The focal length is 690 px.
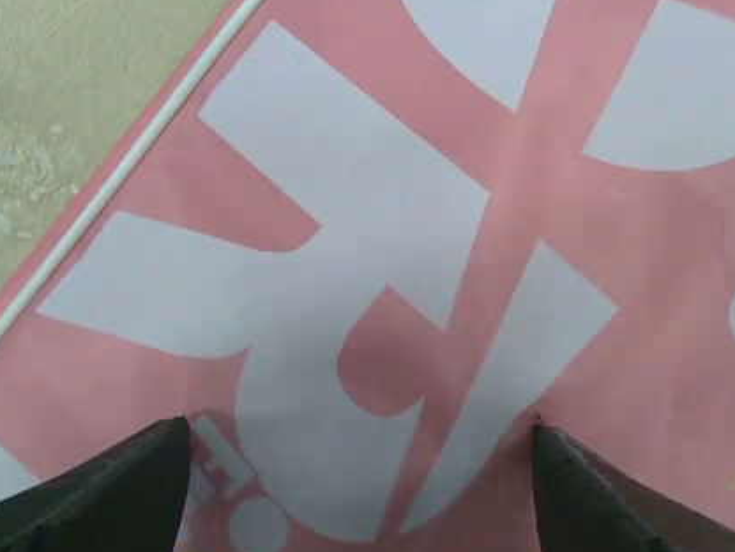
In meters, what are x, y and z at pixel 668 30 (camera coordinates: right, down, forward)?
(0.069, -0.055, 0.157)

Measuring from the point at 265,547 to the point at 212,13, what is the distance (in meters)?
0.133

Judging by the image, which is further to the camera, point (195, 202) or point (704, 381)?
point (195, 202)

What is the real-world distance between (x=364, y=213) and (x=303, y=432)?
5.5 cm

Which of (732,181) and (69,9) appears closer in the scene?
(732,181)

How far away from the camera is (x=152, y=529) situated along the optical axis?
13.1cm

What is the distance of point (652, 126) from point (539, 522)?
0.092 m

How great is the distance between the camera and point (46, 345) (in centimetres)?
17.9

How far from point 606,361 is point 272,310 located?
0.080m

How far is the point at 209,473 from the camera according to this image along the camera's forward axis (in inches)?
6.66

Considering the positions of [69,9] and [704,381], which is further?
[69,9]

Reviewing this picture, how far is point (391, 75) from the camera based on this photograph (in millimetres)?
166

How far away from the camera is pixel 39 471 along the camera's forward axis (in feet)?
0.588

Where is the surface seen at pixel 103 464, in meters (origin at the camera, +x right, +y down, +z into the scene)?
(-0.046, 0.033, 0.121)

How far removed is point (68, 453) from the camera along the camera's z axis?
0.178 meters

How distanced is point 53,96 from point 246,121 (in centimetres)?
5.2

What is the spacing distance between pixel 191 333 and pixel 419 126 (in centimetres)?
7.5

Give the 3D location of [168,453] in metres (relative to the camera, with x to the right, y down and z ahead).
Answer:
(-0.041, 0.037, 0.143)

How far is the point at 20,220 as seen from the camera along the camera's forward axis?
7.12 inches

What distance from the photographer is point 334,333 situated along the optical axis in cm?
16.6

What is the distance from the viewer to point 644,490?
10.5cm
